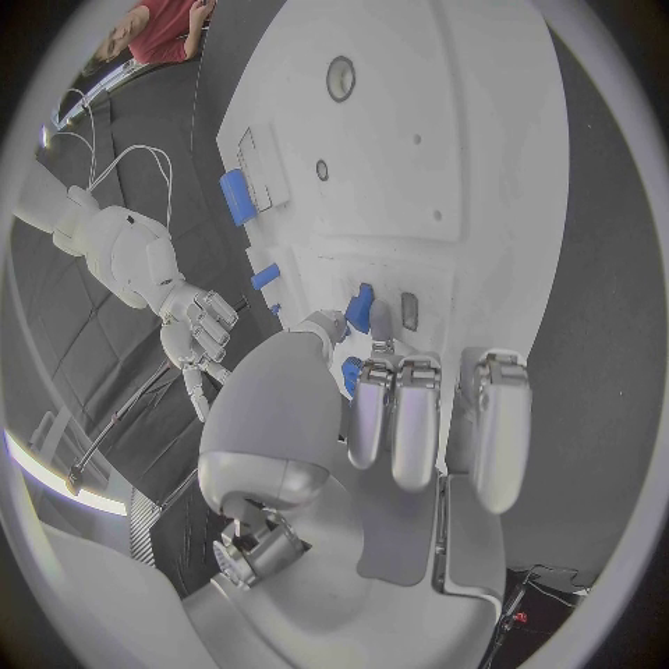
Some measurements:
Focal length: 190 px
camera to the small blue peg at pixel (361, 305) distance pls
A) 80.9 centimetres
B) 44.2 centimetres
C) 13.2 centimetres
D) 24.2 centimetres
C) 13.2 centimetres
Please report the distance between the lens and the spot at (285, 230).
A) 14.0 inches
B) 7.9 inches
B) 7.9 inches
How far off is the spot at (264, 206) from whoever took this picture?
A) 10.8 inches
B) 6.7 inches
B) 6.7 inches
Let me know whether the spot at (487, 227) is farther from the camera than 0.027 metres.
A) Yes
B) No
A) Yes
